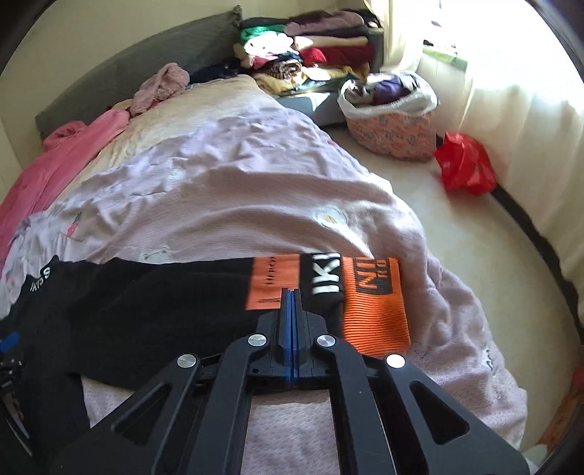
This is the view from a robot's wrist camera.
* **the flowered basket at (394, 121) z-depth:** 918mm.
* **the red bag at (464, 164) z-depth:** 746mm.
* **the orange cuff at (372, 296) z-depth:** 145mm.
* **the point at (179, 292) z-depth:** 176mm.
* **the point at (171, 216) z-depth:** 246mm.
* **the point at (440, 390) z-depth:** 46mm.
